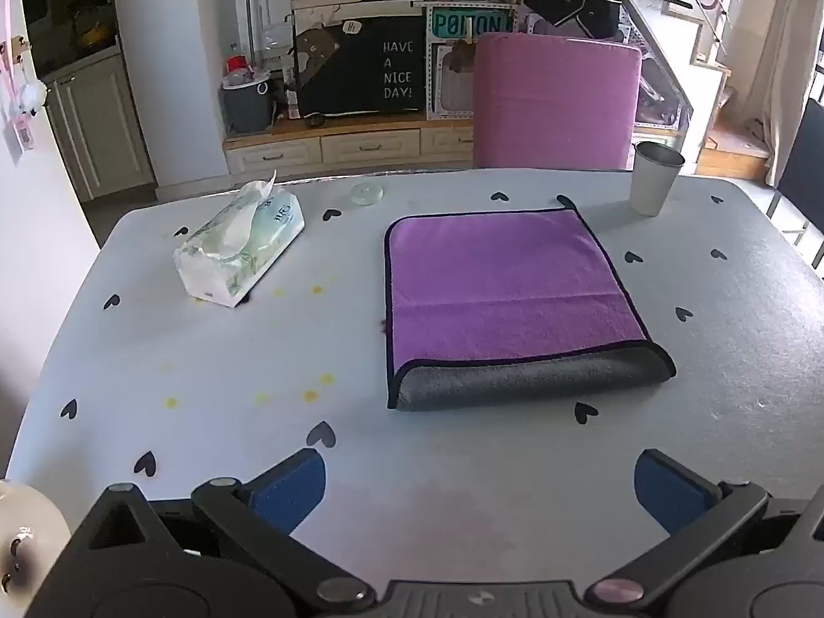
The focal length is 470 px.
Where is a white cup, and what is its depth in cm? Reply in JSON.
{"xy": [657, 164], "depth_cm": 62.3}
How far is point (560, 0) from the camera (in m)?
1.603
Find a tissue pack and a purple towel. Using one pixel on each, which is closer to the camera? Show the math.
Tissue pack: at (228, 255), depth ≈ 48.4 cm
Purple towel: at (504, 306), depth ≈ 53.7 cm
Depths: 48.4 < 53.7
Answer: tissue pack
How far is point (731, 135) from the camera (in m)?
2.481
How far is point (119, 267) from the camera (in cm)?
55.5
